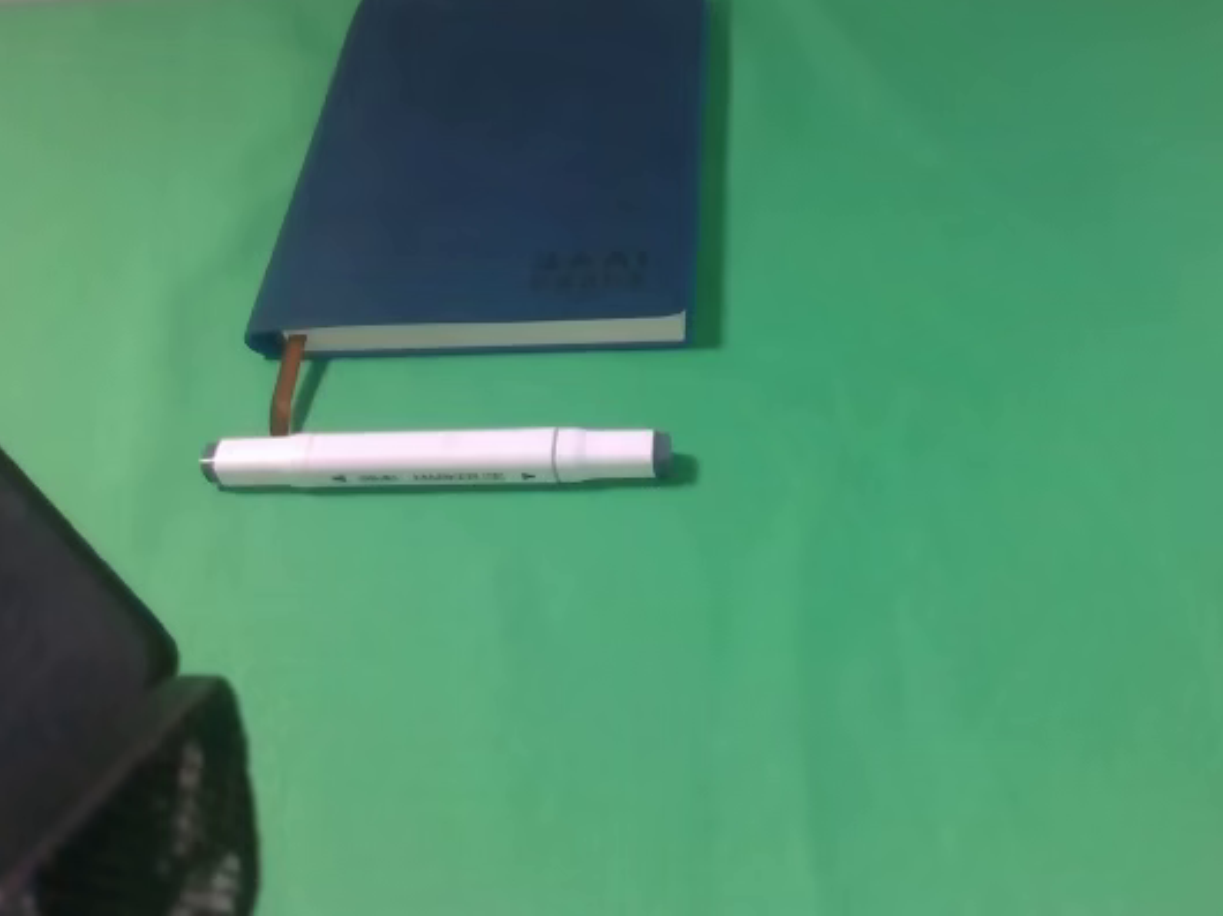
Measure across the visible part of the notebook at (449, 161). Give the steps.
True span: about 15.8 cm
Opposite edges: (302, 166), (699, 154)
Apparent span = sqrt((699 - 302)^2 + (166 - 154)^2) = 397 px
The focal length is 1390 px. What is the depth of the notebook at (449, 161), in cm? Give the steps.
Distance from the camera = focal length * true span / apparent span = 1390 * 15.8 / 397 = 55.3 cm
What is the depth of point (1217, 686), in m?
0.391
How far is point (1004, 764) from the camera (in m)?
0.379
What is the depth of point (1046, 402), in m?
0.465
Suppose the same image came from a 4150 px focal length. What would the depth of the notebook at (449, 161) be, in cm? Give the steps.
Distance from the camera = focal length * true span / apparent span = 4150 * 15.8 / 397 = 165.2 cm
